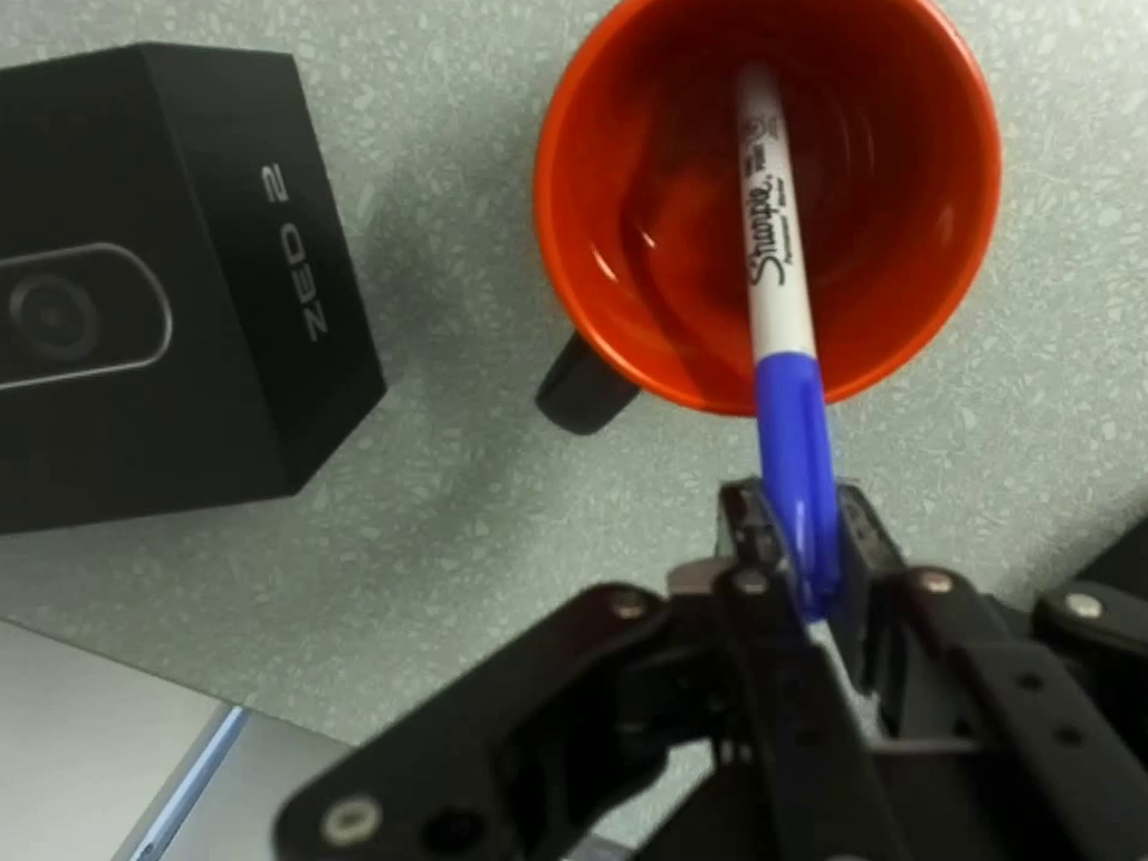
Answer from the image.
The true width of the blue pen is 1.2 centimeters.
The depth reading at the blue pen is 16.7 centimeters.
